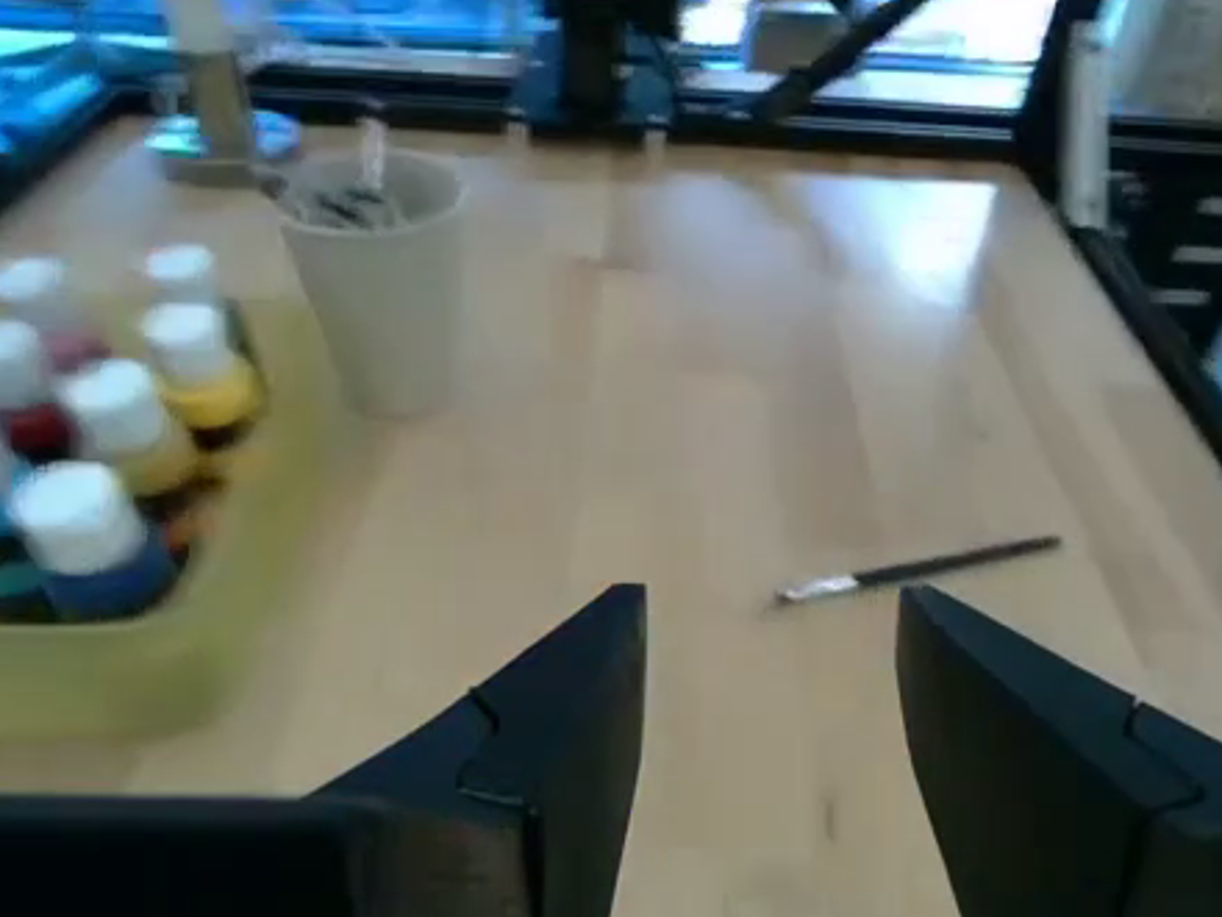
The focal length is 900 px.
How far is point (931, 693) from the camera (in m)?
0.093
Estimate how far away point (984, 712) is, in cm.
8.1
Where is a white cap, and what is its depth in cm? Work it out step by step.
Position in the image: (76, 518)
Edges: (47, 468), (105, 569)
Apparent span = sqrt((105 - 47)**2 + (569 - 468)**2) = 116 px
True span ~ 3.4 cm
Depth = focal length * true span / apparent span = 900 * 3.4 / 116 = 26.4 cm
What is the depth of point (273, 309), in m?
0.394
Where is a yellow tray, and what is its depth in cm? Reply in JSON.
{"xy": [137, 676], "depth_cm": 29.6}
